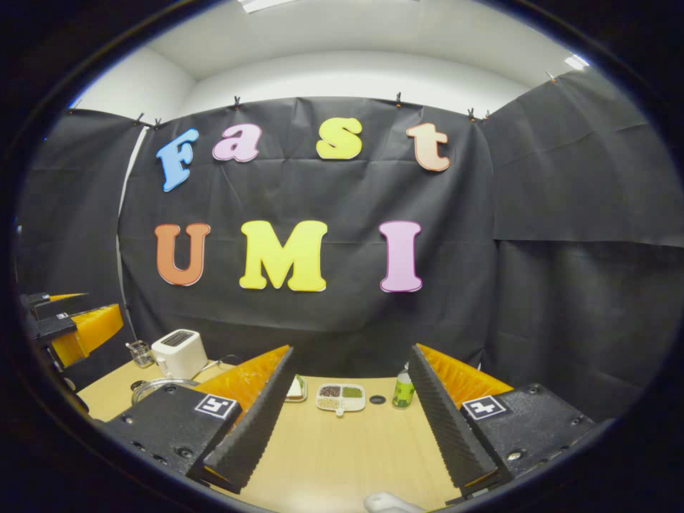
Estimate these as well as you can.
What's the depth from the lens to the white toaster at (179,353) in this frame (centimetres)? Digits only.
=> 56.8
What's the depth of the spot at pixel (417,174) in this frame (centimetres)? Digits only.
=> 88.3
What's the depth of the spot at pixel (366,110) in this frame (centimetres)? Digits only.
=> 88.5
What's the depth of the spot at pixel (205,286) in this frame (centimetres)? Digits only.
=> 85.2
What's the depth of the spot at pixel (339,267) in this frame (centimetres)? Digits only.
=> 88.5
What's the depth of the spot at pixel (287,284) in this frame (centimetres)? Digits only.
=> 88.0
